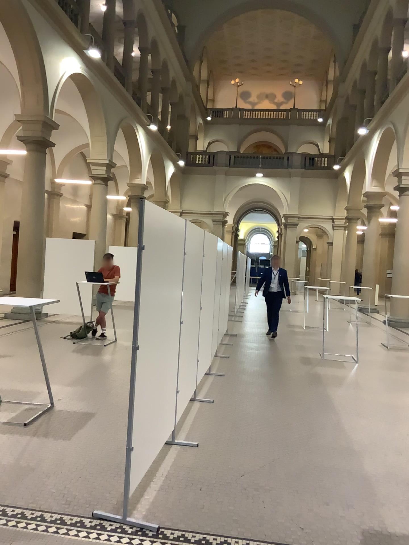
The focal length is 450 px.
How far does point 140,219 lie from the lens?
111 inches

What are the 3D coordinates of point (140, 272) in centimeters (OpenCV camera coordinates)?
(-40, 4, 286)

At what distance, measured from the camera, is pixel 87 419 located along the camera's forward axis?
4293mm

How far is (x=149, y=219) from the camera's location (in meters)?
2.86

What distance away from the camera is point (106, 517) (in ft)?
8.77

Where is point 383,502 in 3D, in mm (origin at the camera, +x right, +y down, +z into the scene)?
(1225, 1609, 3080)

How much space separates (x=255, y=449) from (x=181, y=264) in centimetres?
169

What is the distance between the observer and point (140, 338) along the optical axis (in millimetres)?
2949

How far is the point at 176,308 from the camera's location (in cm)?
381

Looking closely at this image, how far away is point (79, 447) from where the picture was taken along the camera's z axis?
3680 millimetres

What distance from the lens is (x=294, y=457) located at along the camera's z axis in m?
3.69

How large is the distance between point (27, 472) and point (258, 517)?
5.35ft

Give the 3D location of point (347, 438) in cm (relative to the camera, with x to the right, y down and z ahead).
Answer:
(132, 158, 415)

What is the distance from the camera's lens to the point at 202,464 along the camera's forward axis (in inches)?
137

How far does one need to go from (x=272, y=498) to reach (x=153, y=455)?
2.82 ft
